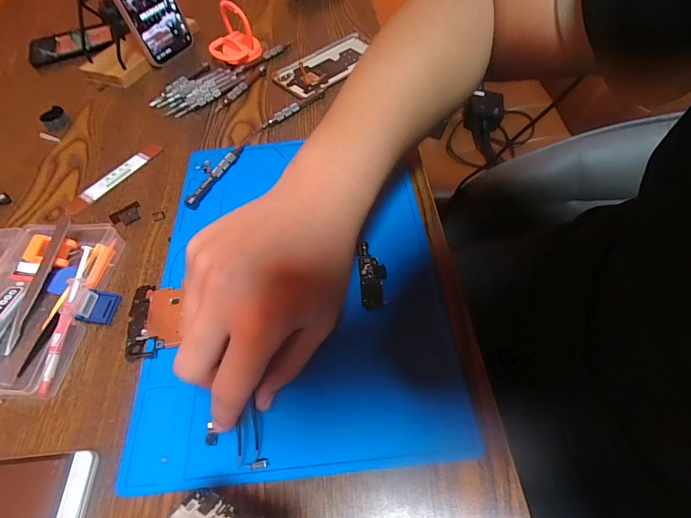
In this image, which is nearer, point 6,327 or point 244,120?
point 6,327

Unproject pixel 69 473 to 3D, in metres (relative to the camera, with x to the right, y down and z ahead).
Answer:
(-0.173, 0.135, 0.228)

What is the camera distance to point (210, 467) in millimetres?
229

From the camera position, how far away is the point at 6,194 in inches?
15.17

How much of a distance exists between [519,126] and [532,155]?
1.041 ft

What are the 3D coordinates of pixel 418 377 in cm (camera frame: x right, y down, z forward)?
(5.3, 8.6, 26.4)

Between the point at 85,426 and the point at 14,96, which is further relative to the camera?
the point at 14,96

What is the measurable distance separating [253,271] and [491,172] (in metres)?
0.54

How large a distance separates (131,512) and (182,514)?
0.08 m

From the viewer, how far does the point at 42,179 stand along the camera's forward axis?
0.40m

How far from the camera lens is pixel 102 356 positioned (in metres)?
0.28

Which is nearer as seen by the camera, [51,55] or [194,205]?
[194,205]

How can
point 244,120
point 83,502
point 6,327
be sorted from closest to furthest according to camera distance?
point 83,502 < point 6,327 < point 244,120

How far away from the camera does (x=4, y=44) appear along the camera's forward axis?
589 mm

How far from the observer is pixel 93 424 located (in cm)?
25.0

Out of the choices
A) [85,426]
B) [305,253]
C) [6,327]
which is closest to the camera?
[305,253]

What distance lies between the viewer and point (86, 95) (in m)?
0.49

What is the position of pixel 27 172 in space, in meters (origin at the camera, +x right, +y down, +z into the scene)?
(-0.360, -0.098, 0.411)

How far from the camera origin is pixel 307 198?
0.689 feet

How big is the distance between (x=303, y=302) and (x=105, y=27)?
64.0 cm

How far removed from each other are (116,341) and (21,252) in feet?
0.45

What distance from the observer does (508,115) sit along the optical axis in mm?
864

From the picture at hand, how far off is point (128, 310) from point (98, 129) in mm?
272
